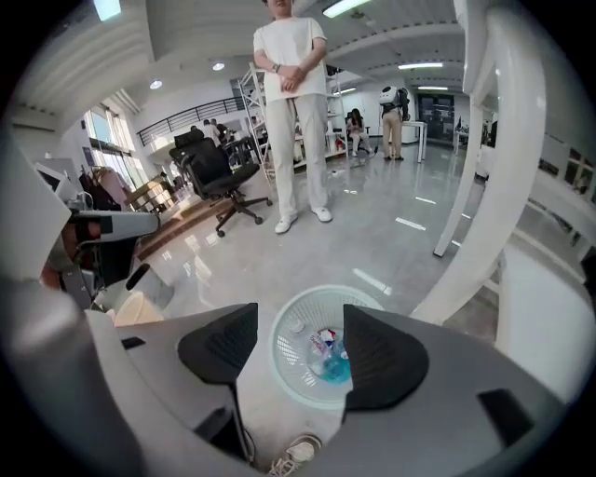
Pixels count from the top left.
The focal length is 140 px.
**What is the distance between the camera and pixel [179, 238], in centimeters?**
Measured from the camera, pixel [179, 238] is 151.2 cm away.

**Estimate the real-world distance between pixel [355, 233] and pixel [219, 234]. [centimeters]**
Going straight from pixel [355, 233] to pixel [219, 234] covers 115.8 cm.

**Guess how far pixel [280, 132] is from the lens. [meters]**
Measured from the camera, pixel [280, 132] is 0.760 m away.

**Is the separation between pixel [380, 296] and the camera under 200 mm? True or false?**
False

